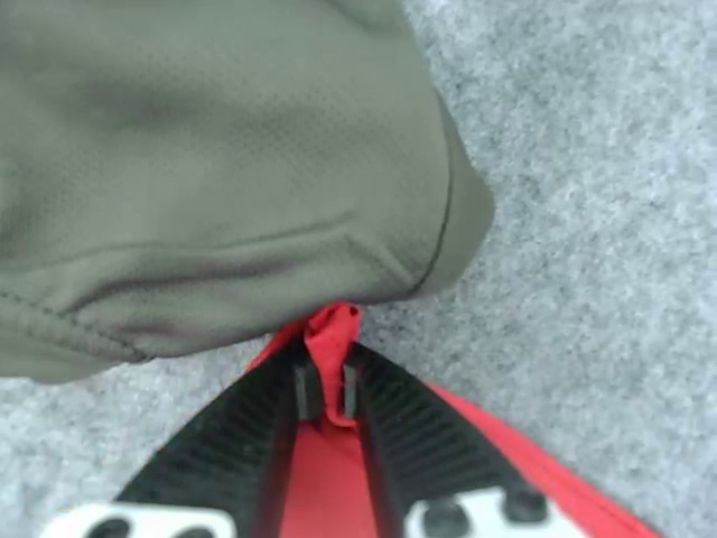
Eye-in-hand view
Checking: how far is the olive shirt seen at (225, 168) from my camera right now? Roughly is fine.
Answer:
Around 0.11 m.
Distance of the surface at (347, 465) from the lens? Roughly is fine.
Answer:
Around 0.14 m.
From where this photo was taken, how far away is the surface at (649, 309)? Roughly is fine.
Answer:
Around 0.16 m.
